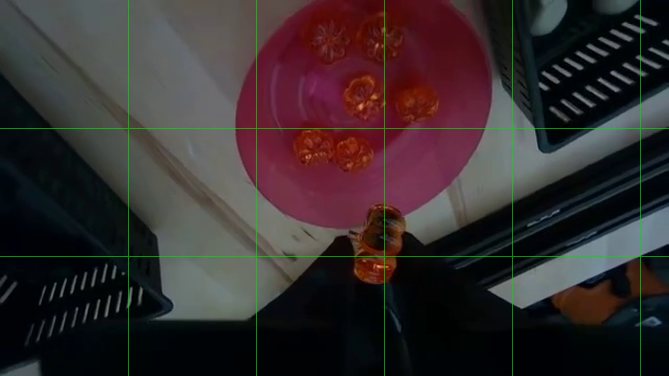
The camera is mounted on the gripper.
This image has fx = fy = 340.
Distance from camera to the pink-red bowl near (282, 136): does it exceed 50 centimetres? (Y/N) N
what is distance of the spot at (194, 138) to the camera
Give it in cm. 18.6
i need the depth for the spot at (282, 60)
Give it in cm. 16.8
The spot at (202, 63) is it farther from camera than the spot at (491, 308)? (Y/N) Y
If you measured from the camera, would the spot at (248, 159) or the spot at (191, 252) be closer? spot at (248, 159)
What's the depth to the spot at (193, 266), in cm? 24.2
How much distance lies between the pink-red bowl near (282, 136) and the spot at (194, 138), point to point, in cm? 4.8
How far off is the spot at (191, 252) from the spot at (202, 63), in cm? 13.0
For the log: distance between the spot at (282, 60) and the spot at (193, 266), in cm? 15.9
